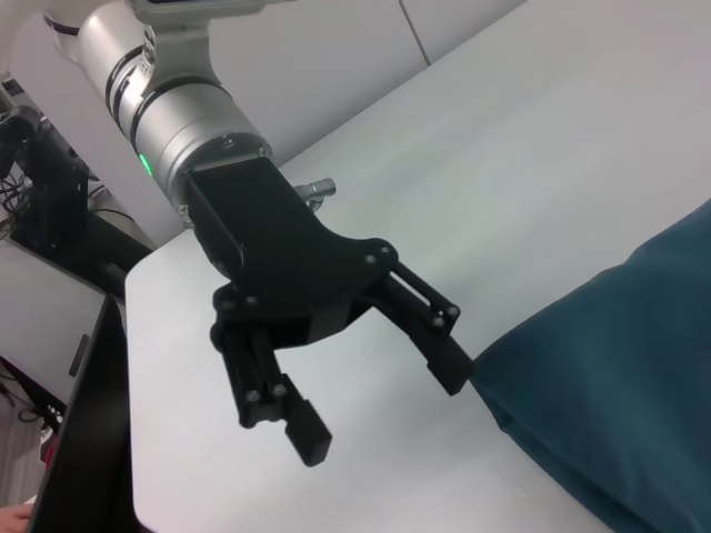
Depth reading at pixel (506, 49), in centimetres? ~72 centimeters
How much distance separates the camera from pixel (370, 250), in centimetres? ~28 centimeters
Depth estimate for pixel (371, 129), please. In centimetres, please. ~74 centimeters
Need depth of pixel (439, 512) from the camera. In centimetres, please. ~34 centimeters
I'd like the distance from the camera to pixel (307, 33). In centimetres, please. ~74 centimeters
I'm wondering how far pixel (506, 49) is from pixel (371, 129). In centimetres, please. ~16 centimeters
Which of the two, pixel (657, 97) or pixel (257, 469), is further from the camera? pixel (657, 97)
